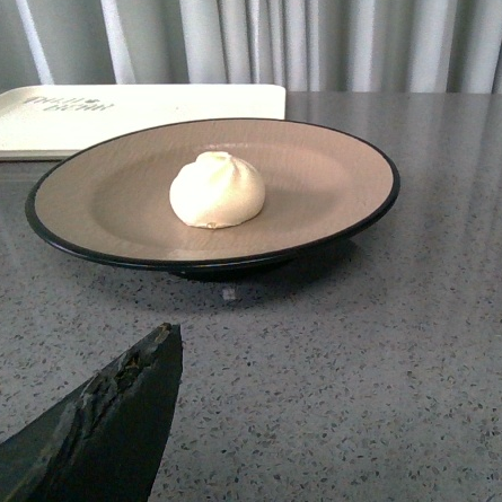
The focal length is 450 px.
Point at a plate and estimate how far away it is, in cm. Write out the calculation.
Pixel: (100, 208)
Opposite edges: (32, 226), (393, 165)
Apparent span = √((393 − 32)² + (226 − 165)²) = 366 px
True span ≈ 21.1 cm
Distance = focal length × true span ÷ apparent span = 450 × 21.1 ÷ 366 = 25.9 cm
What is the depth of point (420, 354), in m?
0.22
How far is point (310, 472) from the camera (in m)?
0.17
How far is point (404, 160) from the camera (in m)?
0.44
